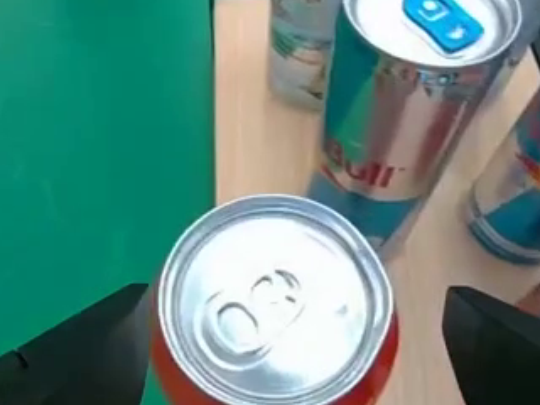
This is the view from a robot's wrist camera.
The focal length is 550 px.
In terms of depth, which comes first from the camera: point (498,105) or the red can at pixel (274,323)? The red can at pixel (274,323).
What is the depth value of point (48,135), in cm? About 35.4 cm.
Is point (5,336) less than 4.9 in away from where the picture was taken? No.
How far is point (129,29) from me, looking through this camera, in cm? About 40.7 cm.
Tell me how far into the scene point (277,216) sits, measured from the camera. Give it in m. About 0.143 m.
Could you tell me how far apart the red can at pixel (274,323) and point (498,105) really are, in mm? About 251 mm.
